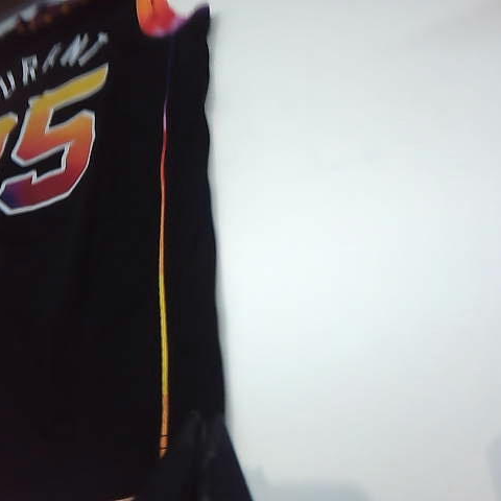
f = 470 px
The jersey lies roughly 23 cm from the fingertips.
